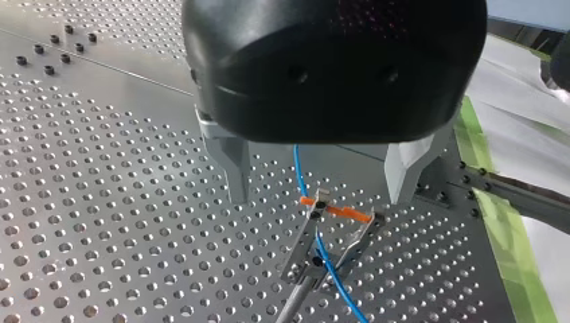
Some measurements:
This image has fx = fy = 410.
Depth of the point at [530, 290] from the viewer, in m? That's 0.414 metres.
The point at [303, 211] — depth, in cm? Looks like 40.1 centimetres.
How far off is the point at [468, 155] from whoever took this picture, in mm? Approximately 570 millimetres.
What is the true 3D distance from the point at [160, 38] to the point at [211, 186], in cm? 27.8 centimetres or so.
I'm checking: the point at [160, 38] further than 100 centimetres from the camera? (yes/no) no
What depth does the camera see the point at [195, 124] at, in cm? 44.9 centimetres, roughly.
